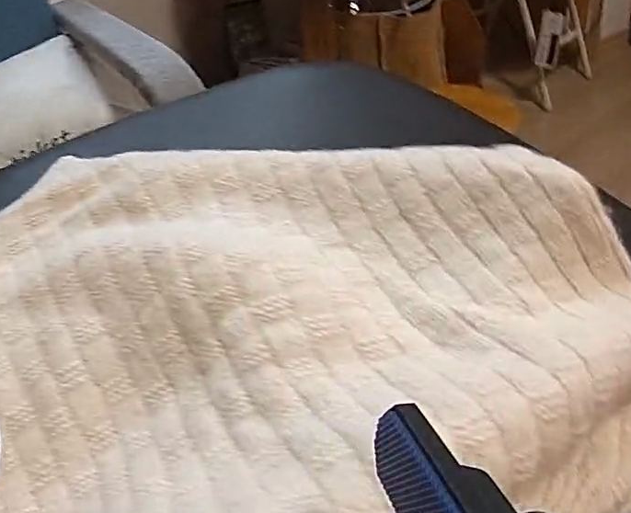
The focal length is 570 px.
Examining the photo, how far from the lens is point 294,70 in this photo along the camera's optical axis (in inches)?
22.23

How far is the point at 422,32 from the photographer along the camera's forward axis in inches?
44.02

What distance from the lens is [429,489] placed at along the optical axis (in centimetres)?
9.7

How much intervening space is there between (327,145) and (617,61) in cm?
195.9

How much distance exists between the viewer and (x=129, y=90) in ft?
2.549

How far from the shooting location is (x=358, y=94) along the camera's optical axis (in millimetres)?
518

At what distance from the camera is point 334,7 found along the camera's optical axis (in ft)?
3.382

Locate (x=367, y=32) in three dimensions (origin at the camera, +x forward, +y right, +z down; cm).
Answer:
(108.7, 12.0, -44.5)

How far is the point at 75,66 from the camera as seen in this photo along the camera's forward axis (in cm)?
77.8

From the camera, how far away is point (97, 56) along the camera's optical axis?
30.00 inches

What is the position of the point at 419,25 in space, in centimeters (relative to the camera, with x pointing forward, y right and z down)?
(110.5, 23.4, -47.0)

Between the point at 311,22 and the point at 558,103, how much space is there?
946 mm

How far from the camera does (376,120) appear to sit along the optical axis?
0.479 m

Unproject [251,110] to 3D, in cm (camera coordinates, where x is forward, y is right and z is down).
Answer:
(50.3, -5.5, -13.2)
